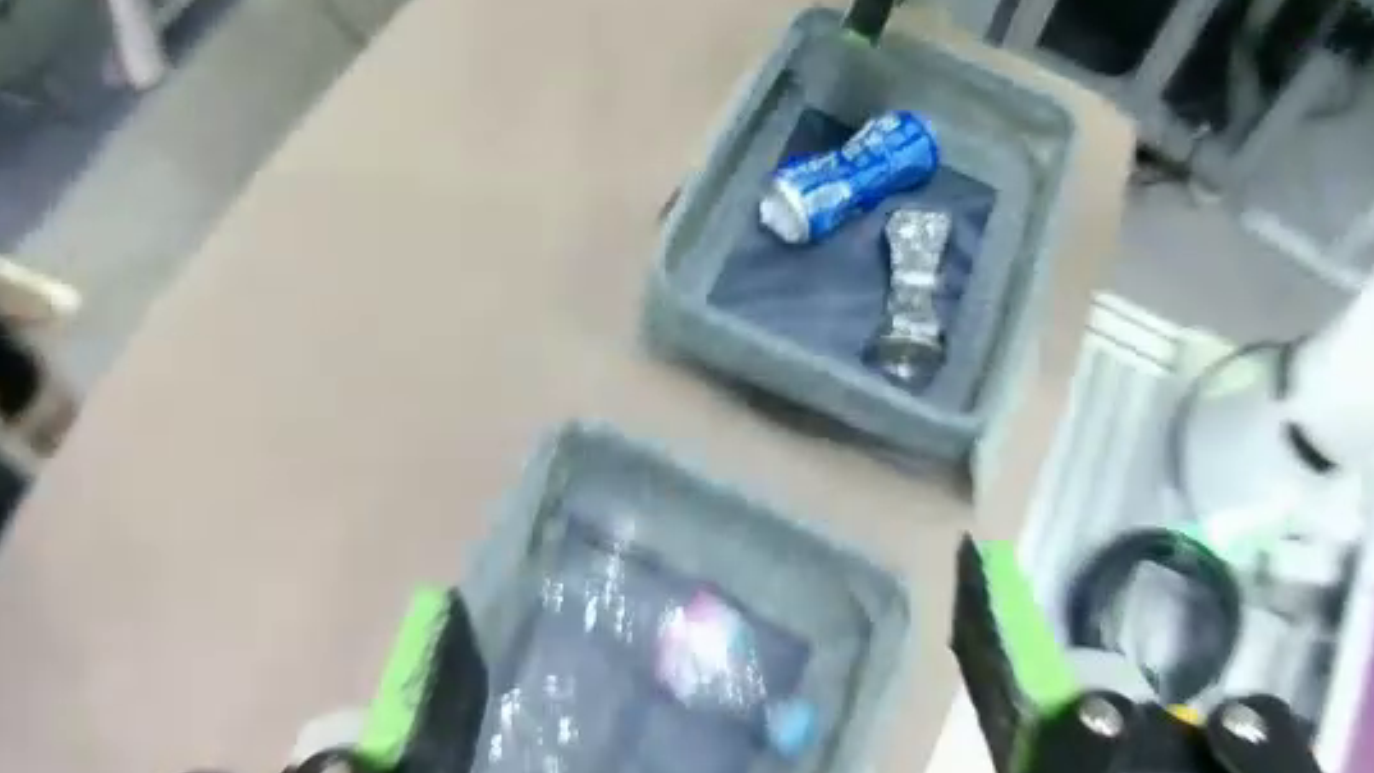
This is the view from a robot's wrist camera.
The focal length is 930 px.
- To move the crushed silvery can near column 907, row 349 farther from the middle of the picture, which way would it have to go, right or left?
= right
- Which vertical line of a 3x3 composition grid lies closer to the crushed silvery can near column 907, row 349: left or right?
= right
